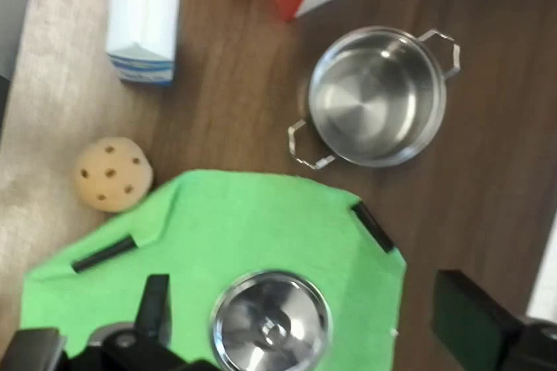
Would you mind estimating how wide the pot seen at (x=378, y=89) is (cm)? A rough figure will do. 11 cm
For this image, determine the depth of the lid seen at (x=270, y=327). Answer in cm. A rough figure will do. 38 cm
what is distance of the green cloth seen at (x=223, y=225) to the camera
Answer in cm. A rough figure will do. 37 cm
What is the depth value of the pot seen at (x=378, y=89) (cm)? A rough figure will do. 37 cm
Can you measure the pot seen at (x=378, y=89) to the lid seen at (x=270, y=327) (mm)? 201 mm
